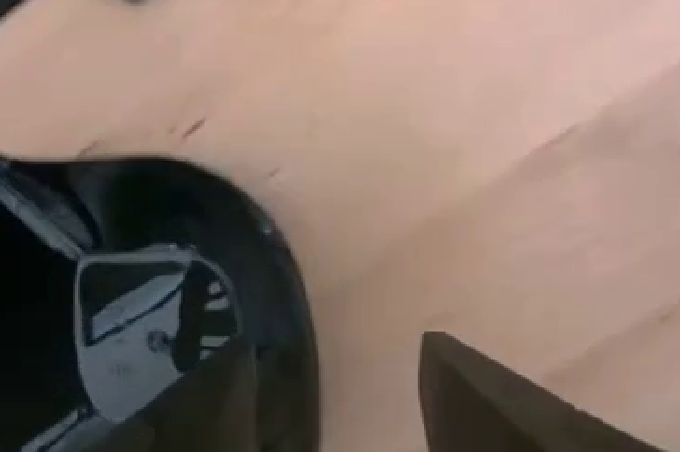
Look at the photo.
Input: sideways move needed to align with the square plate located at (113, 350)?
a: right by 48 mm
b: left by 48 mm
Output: b: left by 48 mm
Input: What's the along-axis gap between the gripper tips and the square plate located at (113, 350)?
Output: 22 mm
